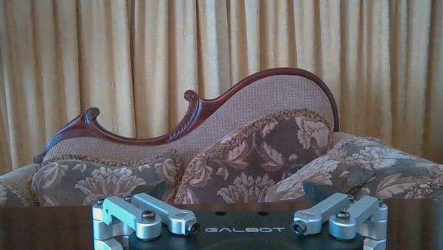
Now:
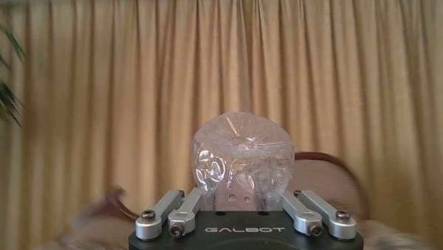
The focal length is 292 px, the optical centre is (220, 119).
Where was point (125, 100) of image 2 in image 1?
[94, 23]
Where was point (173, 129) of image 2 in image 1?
[148, 52]
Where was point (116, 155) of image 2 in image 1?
[90, 81]
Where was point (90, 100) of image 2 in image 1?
[57, 23]
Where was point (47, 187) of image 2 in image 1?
[19, 115]
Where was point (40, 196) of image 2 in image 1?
[13, 124]
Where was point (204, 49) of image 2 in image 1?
out of view
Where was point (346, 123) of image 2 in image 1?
[324, 44]
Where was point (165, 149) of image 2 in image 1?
[140, 74]
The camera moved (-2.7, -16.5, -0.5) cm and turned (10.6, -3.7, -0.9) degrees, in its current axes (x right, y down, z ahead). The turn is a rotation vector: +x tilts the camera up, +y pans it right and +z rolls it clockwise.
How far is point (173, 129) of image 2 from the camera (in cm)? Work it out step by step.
In image 1: (148, 52)
Lens distortion: small
Corrected for the turn = (148, 52) rotated by (-10.6, 3.7, 0.9) degrees = (170, 107)
Shift in y = 107 − 129 = -22 px
Pixels from centre = 107 − 119 = -12 px
Depth = (focal length × move down − pixels from centre × move ahead) / shift = (292 × (-16.5) − (-12) × (-0.5)) / (-22) = (-4818 − 6) / (-22) = -4824 / (-22) = 219.3 cm
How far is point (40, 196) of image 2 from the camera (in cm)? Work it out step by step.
In image 1: (13, 124)
Lens distortion: small
Corrected for the turn = (13, 124) rotated by (-10.6, 3.7, 0.9) degrees = (36, 174)
Shift in y = 174 − 196 = -22 px
Pixels from centre = 174 − 119 = 55 px
Depth = (focal length × move down − pixels from centre × move ahead) / shift = (292 × (-16.5) − 55 × (-0.5)) / (-22) = (-4818 − (-27.5)) / (-22) = -4790.5 / (-22) = 217.8 cm
